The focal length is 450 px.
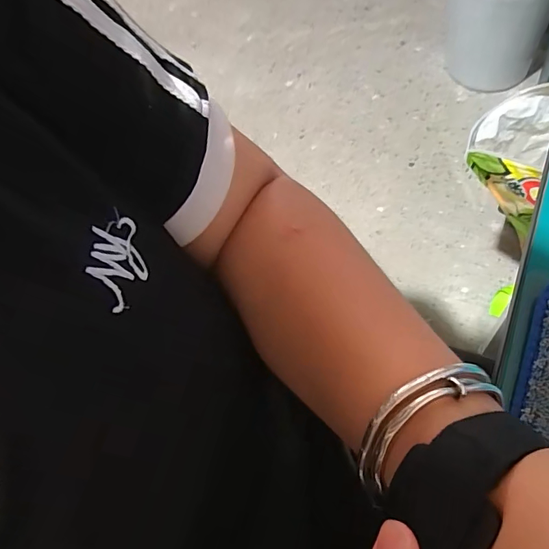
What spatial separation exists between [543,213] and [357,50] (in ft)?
3.059

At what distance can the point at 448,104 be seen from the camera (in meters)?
1.176

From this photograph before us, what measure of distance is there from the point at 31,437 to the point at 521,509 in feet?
0.515

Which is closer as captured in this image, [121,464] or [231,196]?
[121,464]

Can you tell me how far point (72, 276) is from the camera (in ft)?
0.569

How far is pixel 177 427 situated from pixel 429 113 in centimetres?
119.0

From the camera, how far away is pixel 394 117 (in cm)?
122.0

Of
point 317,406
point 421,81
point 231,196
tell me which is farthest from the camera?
point 421,81

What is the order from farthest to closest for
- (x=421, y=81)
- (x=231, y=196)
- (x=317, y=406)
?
(x=421, y=81)
(x=231, y=196)
(x=317, y=406)

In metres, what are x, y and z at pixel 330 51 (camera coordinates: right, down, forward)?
(0.192, -0.647, 1.372)

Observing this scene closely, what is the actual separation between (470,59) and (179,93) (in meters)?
1.191

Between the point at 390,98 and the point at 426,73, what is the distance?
0.416 ft

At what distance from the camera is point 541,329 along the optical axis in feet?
0.731

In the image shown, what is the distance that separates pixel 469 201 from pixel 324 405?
1.014m

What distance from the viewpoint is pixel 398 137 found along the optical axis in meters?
1.204

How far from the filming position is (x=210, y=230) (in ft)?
0.829

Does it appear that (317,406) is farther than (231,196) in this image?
No

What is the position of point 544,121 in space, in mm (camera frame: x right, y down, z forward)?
(401, -224, 610)

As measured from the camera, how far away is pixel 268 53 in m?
1.523

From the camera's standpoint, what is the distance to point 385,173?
1183 mm

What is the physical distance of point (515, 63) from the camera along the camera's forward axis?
3.491 feet

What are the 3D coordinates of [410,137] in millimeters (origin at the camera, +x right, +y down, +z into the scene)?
(382, -363, 1185)
